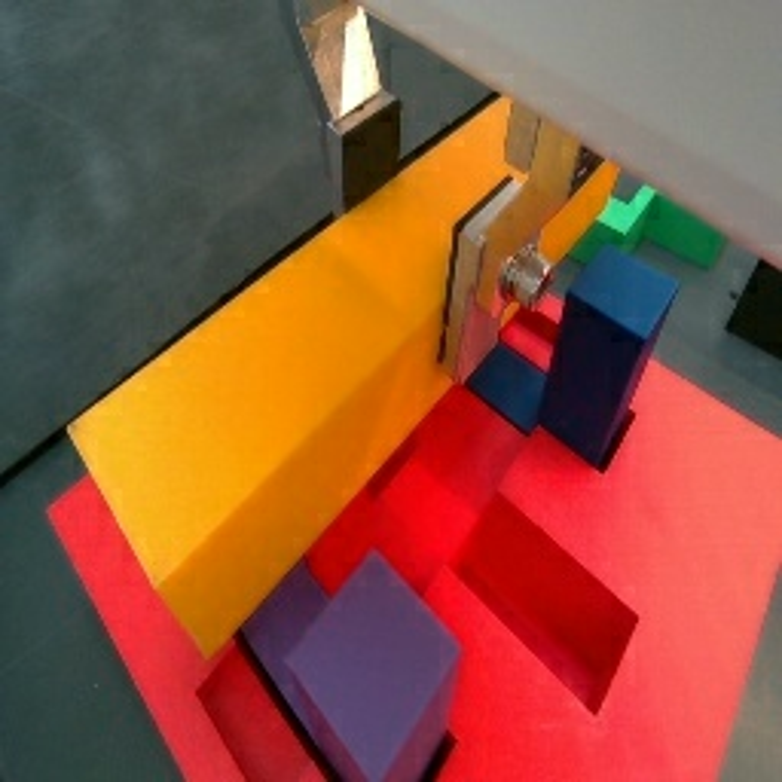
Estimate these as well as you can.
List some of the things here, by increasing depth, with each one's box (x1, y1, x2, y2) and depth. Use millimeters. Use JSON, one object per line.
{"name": "purple block", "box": [287, 553, 458, 782], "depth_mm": 110}
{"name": "blue block", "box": [541, 247, 678, 467], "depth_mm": 166}
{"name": "blue block", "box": [241, 562, 327, 727], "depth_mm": 182}
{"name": "red board", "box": [52, 364, 782, 782], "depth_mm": 186}
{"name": "blue block", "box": [467, 342, 547, 434], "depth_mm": 241}
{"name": "black block", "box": [727, 260, 782, 357], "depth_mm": 301}
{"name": "green block", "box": [571, 186, 657, 263], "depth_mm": 332}
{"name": "green block", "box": [645, 196, 727, 269], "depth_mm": 356}

